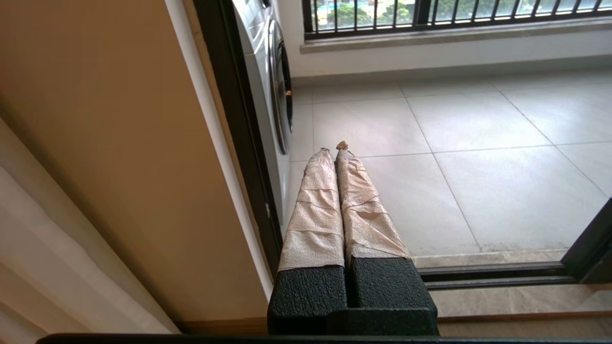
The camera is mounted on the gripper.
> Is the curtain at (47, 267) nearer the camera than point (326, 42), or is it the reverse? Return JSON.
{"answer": "curtain at (47, 267)"}
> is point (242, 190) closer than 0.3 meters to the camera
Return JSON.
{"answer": false}
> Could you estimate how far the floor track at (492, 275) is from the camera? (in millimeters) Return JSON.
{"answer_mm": 1025}
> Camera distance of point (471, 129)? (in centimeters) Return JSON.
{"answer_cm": 178.1}
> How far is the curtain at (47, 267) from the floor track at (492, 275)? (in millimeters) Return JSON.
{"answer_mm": 1182}
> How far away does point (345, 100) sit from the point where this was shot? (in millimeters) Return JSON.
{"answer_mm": 2132}
